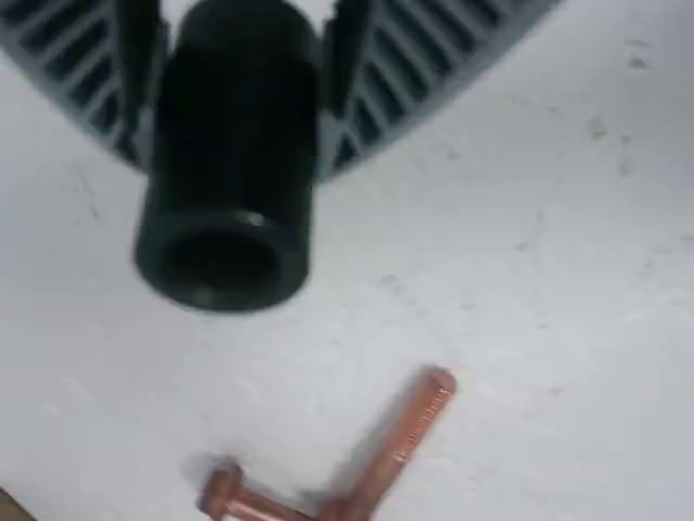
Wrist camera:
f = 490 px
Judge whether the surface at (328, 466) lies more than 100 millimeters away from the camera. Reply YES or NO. YES.
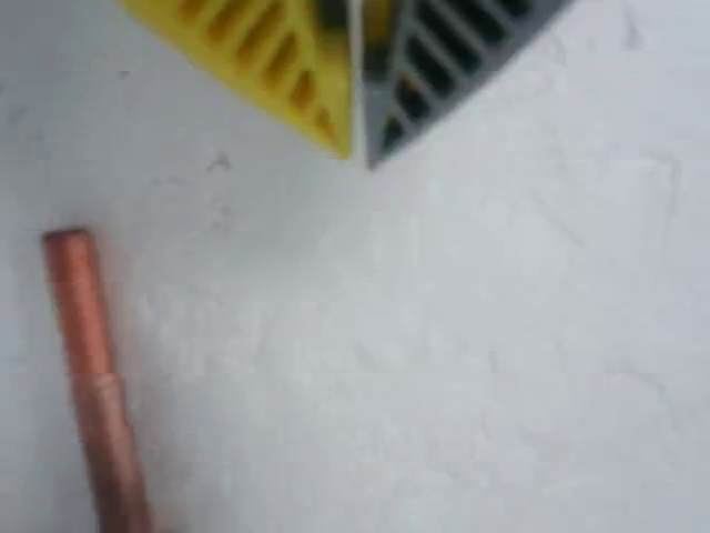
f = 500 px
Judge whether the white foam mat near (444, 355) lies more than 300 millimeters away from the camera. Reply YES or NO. NO.
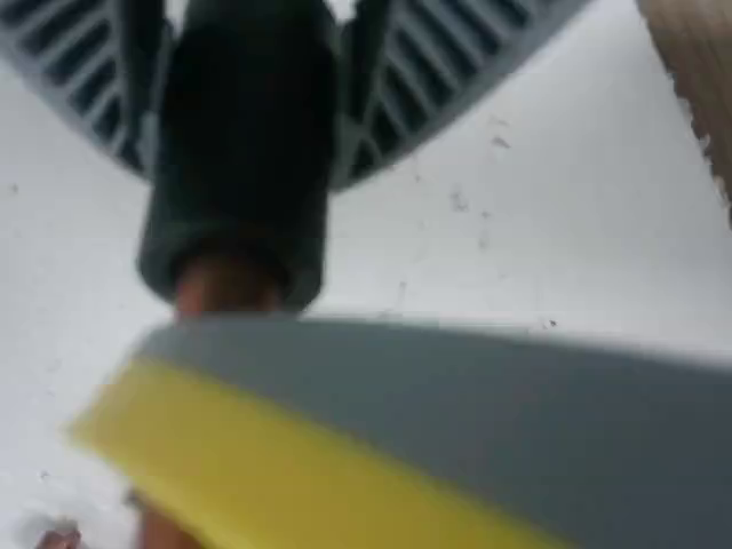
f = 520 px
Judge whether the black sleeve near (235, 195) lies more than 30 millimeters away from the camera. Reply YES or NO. YES.
